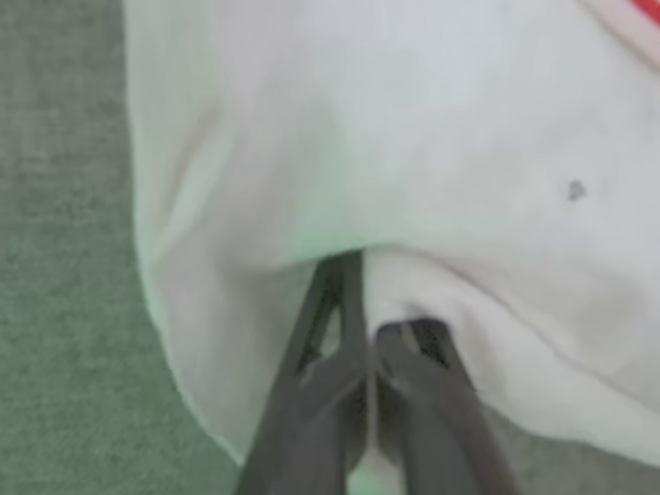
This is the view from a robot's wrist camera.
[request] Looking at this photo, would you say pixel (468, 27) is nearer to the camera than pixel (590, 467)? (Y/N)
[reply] Y
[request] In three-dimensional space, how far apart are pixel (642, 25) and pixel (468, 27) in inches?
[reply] Pixel (468, 27) lies at a distance from pixel (642, 25) of about 1.2in.
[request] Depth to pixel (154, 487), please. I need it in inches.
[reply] Looking through the camera, pixel (154, 487) is about 4.4in away.
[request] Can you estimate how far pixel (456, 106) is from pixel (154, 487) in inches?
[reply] The distance of pixel (154, 487) from pixel (456, 106) is about 3.0in.
